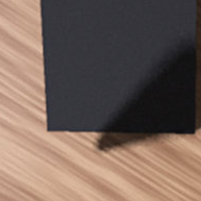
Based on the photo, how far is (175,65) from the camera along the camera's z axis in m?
0.17

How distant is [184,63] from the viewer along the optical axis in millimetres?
173

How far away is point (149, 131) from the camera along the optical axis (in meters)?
0.18

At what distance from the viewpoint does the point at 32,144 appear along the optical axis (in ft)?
0.64

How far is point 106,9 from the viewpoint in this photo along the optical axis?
173 mm
